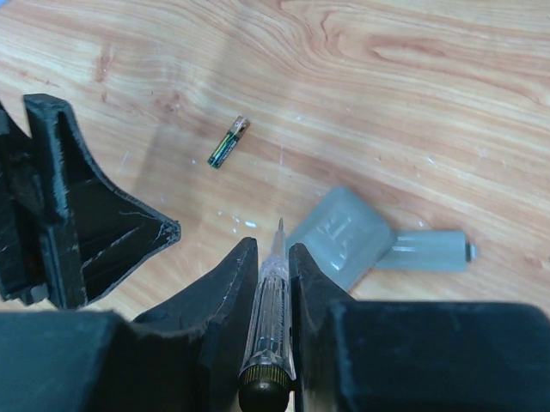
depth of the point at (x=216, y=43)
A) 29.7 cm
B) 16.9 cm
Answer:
A
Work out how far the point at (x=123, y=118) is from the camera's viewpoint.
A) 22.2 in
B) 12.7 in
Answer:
B
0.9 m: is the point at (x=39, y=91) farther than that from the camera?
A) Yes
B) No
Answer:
B
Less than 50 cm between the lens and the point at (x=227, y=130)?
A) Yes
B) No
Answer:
A
